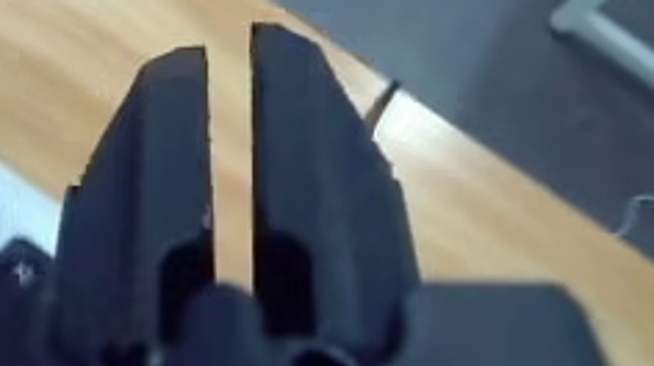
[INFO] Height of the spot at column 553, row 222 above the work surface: 0.0 centimetres.
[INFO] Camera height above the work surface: 47.5 centimetres.
